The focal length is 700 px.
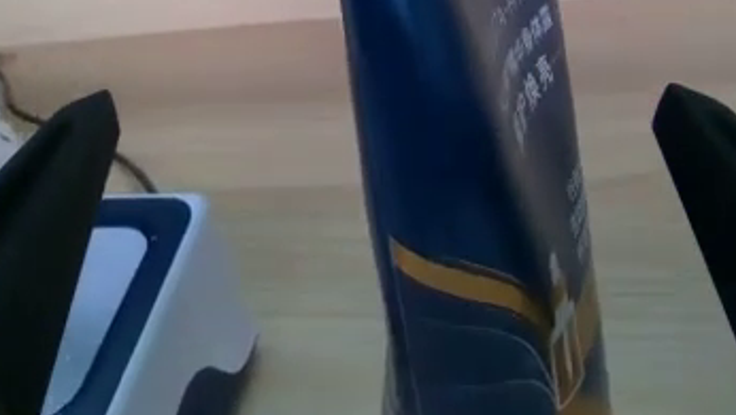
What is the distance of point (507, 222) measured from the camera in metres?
0.118

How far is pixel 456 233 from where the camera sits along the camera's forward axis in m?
0.114

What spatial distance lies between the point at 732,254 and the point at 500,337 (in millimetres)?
42

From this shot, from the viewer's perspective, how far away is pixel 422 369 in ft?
0.422

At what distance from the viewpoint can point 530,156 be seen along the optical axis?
12.0 cm

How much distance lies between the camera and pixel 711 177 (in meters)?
0.107

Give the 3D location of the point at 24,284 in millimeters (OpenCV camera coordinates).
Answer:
(-42, 9, 84)

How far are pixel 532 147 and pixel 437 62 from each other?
0.103 feet

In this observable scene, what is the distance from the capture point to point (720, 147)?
105 millimetres

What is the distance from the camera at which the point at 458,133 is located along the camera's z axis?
104mm

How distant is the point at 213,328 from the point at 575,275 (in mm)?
140

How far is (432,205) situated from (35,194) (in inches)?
2.29

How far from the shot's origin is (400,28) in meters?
0.095

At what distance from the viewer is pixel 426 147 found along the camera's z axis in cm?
10.4

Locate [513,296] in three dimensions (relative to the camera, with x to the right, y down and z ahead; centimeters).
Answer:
(2.5, 1.5, 12.4)

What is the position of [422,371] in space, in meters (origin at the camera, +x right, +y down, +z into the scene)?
(0.010, 0.029, 0.129)
